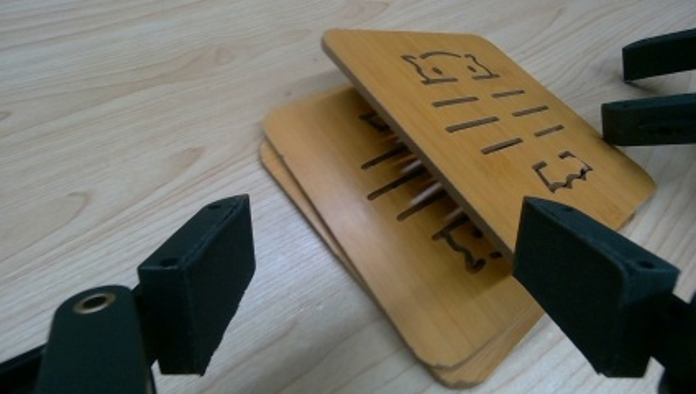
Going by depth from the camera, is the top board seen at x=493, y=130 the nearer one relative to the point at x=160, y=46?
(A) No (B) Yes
B
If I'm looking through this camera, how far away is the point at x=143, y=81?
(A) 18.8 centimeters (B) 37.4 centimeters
A
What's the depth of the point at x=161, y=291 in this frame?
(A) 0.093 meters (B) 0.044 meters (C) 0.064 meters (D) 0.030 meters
C
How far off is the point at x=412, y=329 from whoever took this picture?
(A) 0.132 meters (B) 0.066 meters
A
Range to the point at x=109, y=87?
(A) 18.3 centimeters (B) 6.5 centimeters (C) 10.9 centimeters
A
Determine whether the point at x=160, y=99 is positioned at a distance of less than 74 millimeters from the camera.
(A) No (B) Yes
A
